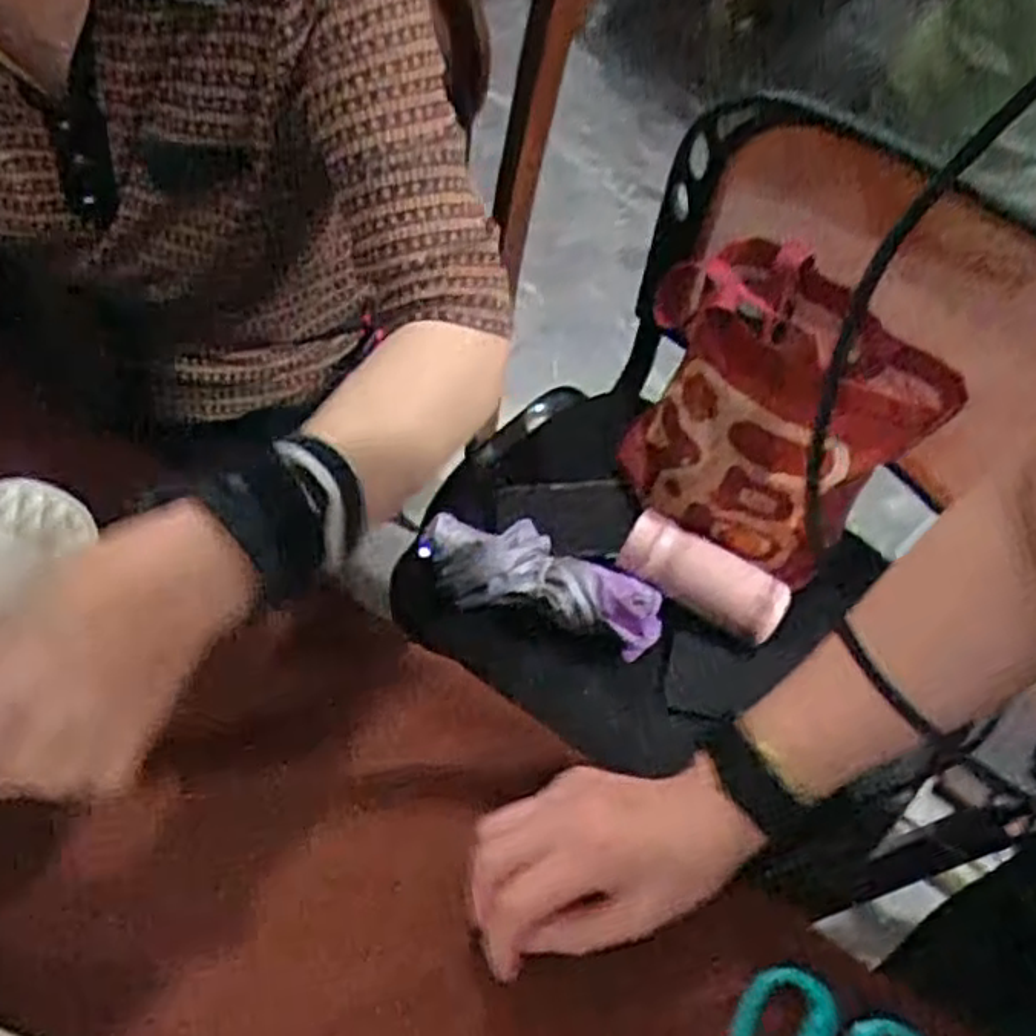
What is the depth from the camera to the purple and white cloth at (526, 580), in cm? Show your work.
Edge pixels: (419, 540), (661, 618)
Physical span across the view ≈ 23.5 cm
Span in pixels = √((661 − 419)² + (618 − 540)²) = 254 px
Focal length ≈ 960 px
Depth = focal length × physical span ÷ span in pixels = 960 × 23.5 ÷ 254 = 88.8 cm
